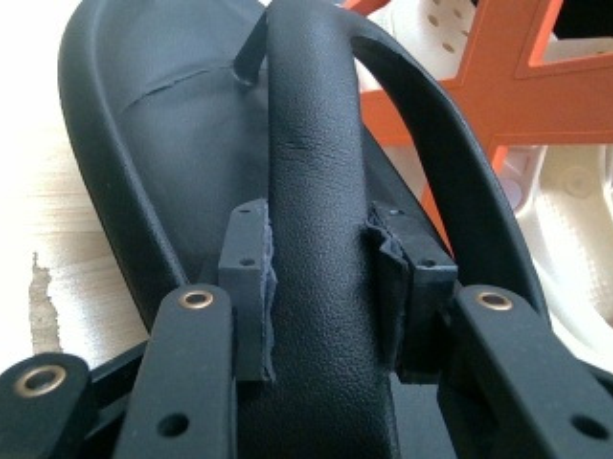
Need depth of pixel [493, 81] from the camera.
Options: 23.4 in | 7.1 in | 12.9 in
7.1 in

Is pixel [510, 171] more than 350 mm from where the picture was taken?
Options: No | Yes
No

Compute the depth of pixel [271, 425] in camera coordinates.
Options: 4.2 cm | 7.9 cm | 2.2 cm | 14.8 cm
7.9 cm

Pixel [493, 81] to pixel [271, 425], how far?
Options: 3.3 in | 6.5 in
6.5 in

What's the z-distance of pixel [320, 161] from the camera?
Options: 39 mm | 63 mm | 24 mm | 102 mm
102 mm

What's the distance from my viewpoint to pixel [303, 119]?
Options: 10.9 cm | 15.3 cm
10.9 cm

